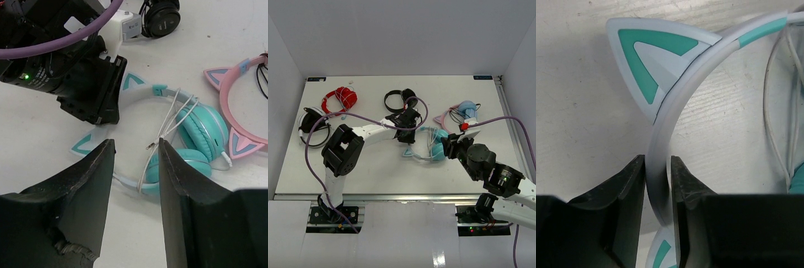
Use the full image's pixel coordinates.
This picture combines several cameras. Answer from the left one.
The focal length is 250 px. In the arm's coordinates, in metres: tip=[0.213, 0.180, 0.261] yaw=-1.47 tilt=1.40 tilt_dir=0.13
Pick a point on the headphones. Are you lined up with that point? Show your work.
Headphones: at (200, 128)
Where the gripper would land if it went straight down: (160, 213)
Error right in the image ≈ 0.060 m
Error up in the image ≈ 0.096 m
Image right, in the arm's axes = (cos(yaw), sin(yaw)) = (cos(-1.47), sin(-1.47)) = (0.101, -0.995)
Image up, in the arm's axes = (-sin(yaw), cos(yaw)) = (0.995, 0.101)
Move = error right × image right + error up × image up = 0.060 × (0.101, -0.995) + 0.096 × (0.995, 0.101) = (0.102, -0.050) m
Target = tip + move = (0.213, 0.180) + (0.102, -0.050) = (0.315, 0.130) m
Length of the move = √(0.102² + (-0.050)²) = 0.114 m
Lined up (within 0.02 m)? 0.114 ≥ 0.02, so no
